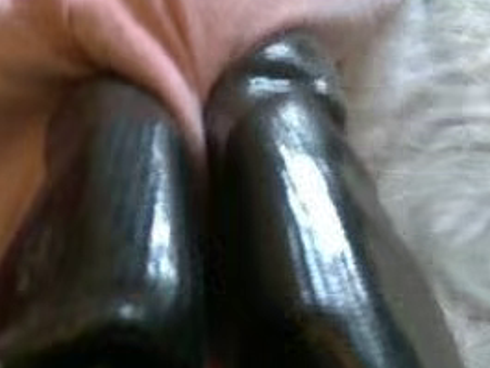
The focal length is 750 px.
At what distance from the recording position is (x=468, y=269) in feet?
1.484

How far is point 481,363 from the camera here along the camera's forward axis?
41.2 cm

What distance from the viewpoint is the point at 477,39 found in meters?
0.590

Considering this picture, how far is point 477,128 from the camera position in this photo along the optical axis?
527 millimetres

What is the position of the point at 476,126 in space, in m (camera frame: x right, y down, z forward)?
(0.157, -0.039, 0.528)

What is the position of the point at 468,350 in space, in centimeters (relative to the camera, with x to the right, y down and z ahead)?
(12.1, 9.2, 41.7)

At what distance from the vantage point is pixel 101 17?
0.259 ft

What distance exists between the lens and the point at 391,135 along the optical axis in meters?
0.519

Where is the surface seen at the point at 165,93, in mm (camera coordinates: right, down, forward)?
(-8, -9, 74)

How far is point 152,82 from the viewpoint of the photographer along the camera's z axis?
75mm

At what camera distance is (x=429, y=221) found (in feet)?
1.557

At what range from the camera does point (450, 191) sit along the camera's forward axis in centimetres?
49.1
